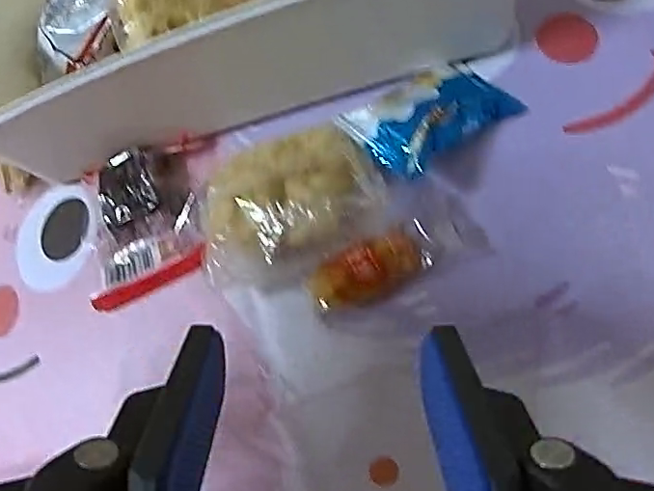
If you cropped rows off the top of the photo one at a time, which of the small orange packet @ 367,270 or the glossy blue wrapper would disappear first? The glossy blue wrapper
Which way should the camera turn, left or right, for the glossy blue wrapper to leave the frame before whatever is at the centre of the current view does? Left
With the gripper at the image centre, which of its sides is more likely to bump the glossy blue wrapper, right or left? Right
